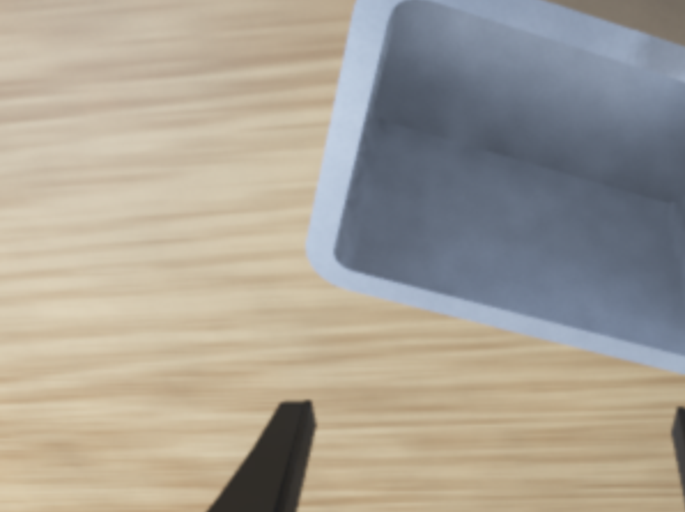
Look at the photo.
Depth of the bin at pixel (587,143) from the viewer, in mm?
247 millimeters

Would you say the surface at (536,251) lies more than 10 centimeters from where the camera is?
yes

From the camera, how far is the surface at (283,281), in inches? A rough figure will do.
12 inches

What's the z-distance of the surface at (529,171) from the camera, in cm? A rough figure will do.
25 centimeters

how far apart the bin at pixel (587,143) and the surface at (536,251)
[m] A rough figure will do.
0.05 meters

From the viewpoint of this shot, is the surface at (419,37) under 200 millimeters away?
no

